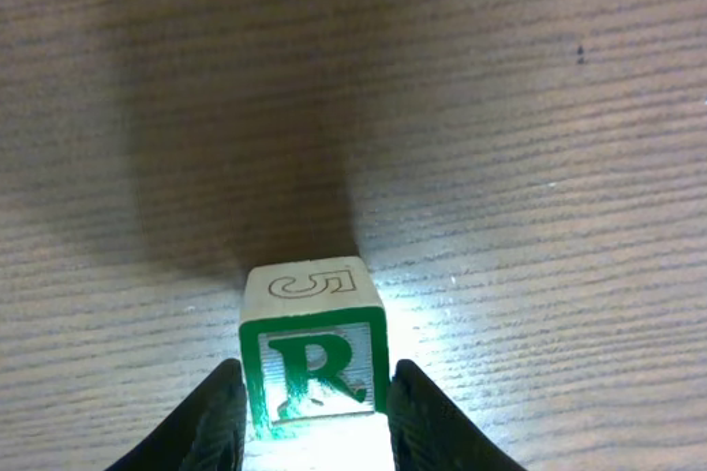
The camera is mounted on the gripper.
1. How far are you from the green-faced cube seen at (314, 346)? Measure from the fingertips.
~11 mm
